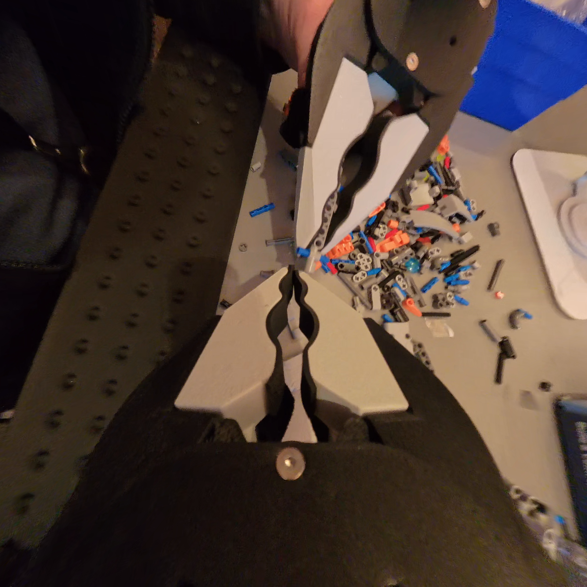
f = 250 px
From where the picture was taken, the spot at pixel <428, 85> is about 12.9 cm away.
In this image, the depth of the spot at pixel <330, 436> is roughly 19.7 cm.
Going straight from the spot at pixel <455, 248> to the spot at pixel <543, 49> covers 20.4 cm.
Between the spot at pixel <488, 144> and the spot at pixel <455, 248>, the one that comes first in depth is the spot at pixel <455, 248>.
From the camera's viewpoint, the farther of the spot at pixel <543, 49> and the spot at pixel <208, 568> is the spot at pixel <543, 49>.
